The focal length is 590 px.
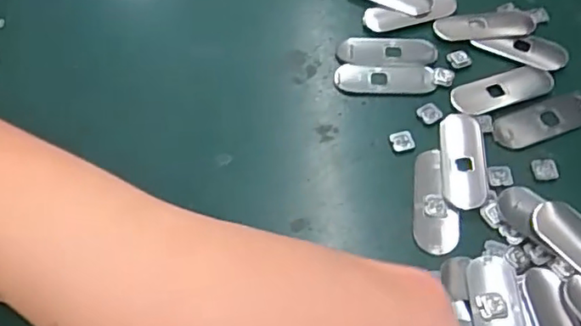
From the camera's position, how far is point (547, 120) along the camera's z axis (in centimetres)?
27.9

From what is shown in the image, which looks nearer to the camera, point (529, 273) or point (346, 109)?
point (529, 273)

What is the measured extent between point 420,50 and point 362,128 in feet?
0.187

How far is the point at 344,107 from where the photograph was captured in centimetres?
28.8

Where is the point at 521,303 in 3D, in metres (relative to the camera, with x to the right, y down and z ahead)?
(0.088, 0.054, 0.226)

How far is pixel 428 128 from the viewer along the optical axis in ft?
0.906

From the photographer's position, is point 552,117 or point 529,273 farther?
point 552,117

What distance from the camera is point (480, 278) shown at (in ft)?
0.765

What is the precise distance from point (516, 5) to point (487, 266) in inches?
5.98

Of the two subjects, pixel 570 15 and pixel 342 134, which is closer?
pixel 342 134

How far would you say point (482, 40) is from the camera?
11.80 inches

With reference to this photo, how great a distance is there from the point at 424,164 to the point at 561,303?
80mm

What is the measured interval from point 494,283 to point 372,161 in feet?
0.246

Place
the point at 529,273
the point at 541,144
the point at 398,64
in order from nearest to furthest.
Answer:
the point at 529,273, the point at 541,144, the point at 398,64

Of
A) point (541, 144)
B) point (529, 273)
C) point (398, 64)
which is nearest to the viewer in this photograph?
point (529, 273)

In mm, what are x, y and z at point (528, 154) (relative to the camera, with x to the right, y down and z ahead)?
(108, -4, 266)

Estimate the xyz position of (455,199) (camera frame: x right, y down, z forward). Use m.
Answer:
(0.072, 0.016, 0.255)

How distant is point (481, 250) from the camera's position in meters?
0.242

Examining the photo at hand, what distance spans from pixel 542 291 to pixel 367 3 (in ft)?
0.564

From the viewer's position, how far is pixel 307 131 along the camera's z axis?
28.1 centimetres

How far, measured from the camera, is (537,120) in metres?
0.277

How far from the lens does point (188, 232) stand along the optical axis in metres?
0.148

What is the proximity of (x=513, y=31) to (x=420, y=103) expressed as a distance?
0.219ft
